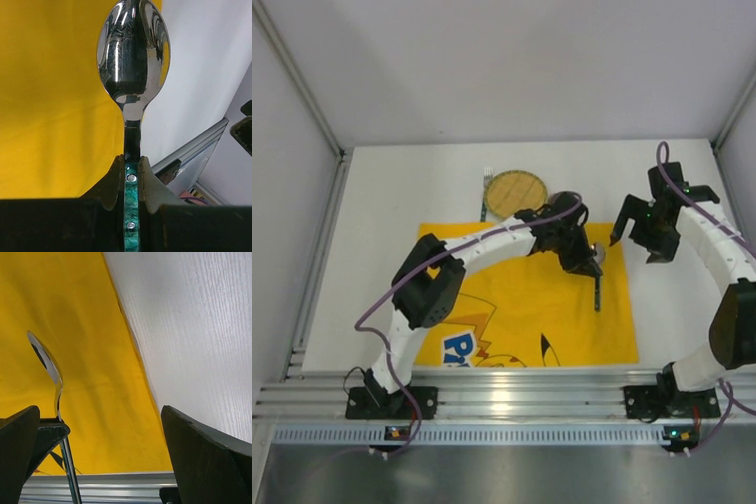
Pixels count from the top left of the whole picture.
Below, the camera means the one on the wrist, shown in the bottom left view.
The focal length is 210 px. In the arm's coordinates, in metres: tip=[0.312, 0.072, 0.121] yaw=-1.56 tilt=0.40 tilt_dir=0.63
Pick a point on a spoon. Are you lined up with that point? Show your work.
Spoon: pixel (45, 356)
Where the gripper would land: (122, 351)
Error right in the image ≈ -0.062 m
Error up in the image ≈ 0.014 m (measured parallel to the ground, though from here the point appears below the landing spot)
Image right, in the arm's axes = (cos(yaw), sin(yaw)) = (cos(-1.56), sin(-1.56)) = (0.011, -1.000)
Image up, in the arm's axes = (-sin(yaw), cos(yaw)) = (1.000, 0.011)
Move = error right · image right + error up · image up = -0.062 · (0.011, -1.000) + 0.014 · (1.000, 0.011) = (0.013, 0.062) m
Goal = tip + move = (0.312, 0.072) + (0.013, 0.062) = (0.325, 0.134) m
Distance to move = √(0.013² + 0.062²) = 0.063 m
Lined up (within 0.02 m)? 0.063 ≥ 0.02, so no
